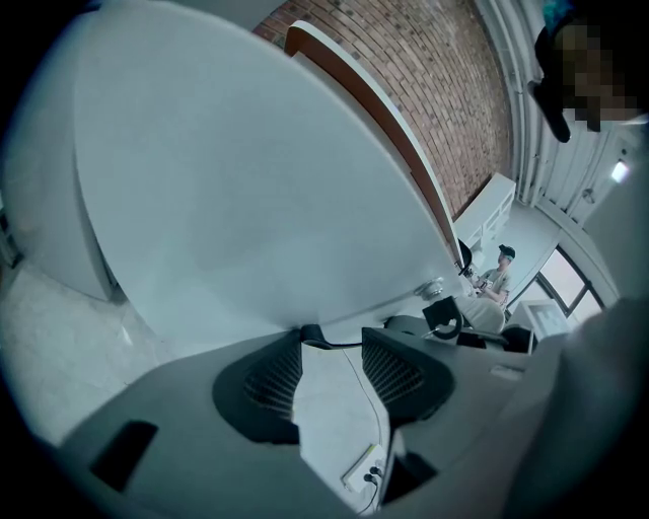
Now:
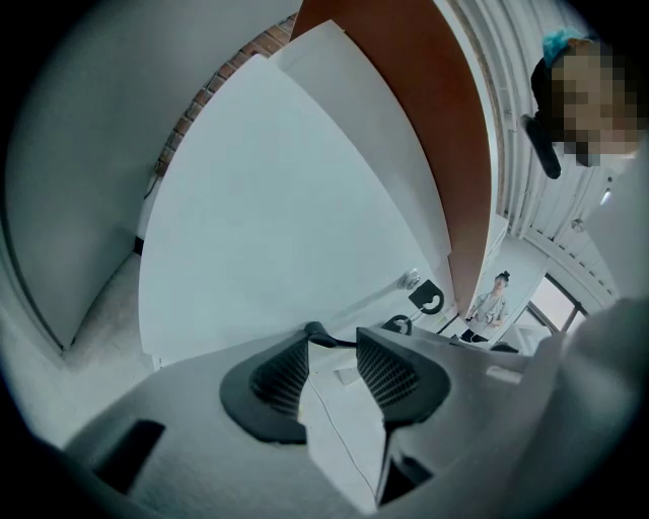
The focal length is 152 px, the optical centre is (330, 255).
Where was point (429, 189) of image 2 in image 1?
[371, 120]
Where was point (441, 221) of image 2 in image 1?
[390, 142]
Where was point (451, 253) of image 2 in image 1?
[414, 174]
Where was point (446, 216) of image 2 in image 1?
[392, 138]
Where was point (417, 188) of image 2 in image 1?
[361, 120]
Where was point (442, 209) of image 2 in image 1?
[387, 134]
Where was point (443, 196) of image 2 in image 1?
[382, 124]
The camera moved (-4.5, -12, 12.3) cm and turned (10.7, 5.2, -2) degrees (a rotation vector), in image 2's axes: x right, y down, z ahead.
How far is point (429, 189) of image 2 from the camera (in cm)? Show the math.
Match in image 1: (371, 120)
Lens distortion: too large to triangulate
Depth by eye ≈ 13.3 cm
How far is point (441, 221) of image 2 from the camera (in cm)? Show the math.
Match in image 1: (390, 142)
Lens distortion: too large to triangulate
Depth by eye ≈ 16.9 cm
